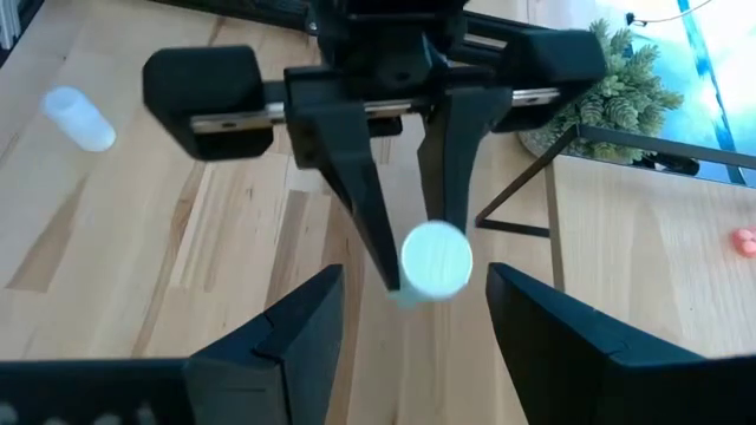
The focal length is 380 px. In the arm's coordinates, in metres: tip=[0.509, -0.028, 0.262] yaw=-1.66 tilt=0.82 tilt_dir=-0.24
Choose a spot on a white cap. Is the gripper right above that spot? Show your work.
White cap: pixel (77, 117)
Spot straight below the gripper: (408, 293)
Offset right in the picture ~ -0.254 m
Offset up in the picture ~ 0.187 m
Picture right, in the arm's axes = (cos(yaw), sin(yaw)) = (cos(-1.66), sin(-1.66)) = (-0.089, -0.996)
Picture up, in the arm's axes = (-sin(yaw), cos(yaw)) = (0.996, -0.089)
Move = offset right * picture right + offset up * picture up = -0.254 * (-0.089, -0.996) + 0.187 * (0.996, -0.089) = (0.209, 0.236) m
Goal = tip + move = (0.509, -0.028) + (0.209, 0.236) = (0.718, 0.208) m
Length of the move = sqrt(0.209**2 + 0.236**2) = 0.315 m
Lined up (within 0.02 m)? 0.315 >= 0.02, so no
